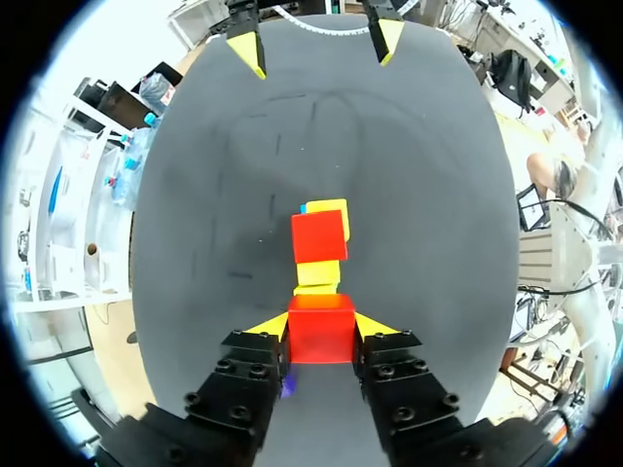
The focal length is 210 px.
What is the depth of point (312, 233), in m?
0.122
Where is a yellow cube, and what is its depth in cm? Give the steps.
Location: (321, 272)
Opposite edges: (297, 274), (338, 271)
Size in pixels = √((338 - 297)² + (274 - 271)²) = 41 px
True size ≈ 3.1 cm
Depth = focal length × true size / size in pixels = 210 × 3.1 / 41 = 15.9 cm
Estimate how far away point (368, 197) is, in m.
0.239
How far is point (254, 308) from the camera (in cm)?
23.8
